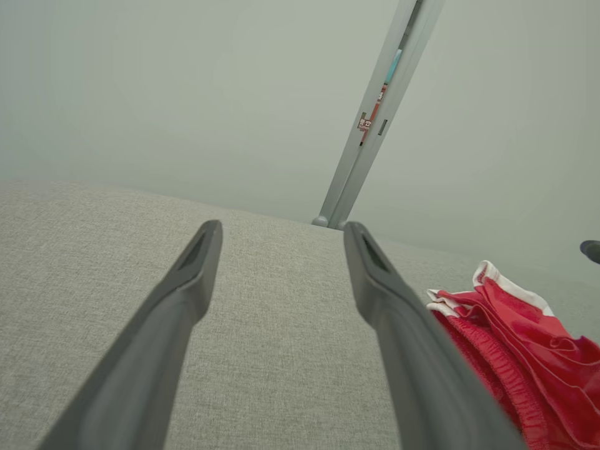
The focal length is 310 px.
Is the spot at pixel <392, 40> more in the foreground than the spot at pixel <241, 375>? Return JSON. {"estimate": false}
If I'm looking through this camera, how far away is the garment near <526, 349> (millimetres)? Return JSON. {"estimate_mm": 237}
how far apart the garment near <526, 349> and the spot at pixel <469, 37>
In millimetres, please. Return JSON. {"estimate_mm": 605}
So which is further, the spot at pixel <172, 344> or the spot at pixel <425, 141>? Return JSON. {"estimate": "spot at pixel <425, 141>"}
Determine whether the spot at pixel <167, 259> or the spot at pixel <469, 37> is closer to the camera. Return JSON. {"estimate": "spot at pixel <167, 259>"}
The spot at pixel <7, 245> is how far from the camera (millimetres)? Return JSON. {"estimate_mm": 240}
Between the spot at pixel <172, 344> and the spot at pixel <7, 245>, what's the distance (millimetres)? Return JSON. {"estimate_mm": 288}
